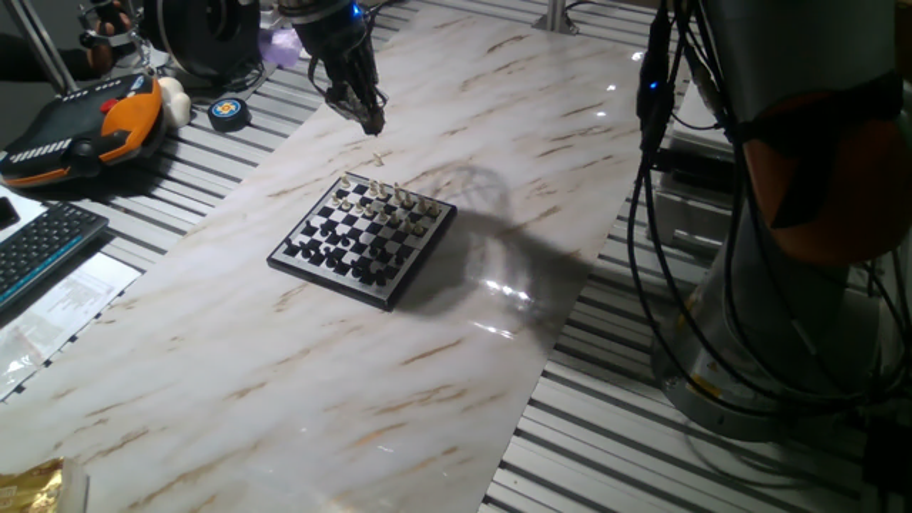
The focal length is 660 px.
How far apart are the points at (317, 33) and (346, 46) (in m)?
0.035
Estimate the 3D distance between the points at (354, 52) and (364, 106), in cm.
6.3
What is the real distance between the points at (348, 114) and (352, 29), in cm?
10.4
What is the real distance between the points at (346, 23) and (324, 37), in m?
0.029
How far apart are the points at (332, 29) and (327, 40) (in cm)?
1.5
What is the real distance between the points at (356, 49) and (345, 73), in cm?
4.5
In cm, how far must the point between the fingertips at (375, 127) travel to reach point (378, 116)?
1.5
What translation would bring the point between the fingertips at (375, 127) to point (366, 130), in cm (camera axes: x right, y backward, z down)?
-0.8, 2.0, 0.8
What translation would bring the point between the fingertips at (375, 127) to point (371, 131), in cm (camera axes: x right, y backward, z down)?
-0.3, 2.2, 1.0
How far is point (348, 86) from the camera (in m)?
0.761
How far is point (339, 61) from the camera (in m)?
0.732
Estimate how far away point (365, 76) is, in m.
0.792
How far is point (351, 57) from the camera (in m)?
0.758
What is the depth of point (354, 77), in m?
0.762
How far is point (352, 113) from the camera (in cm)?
77.9
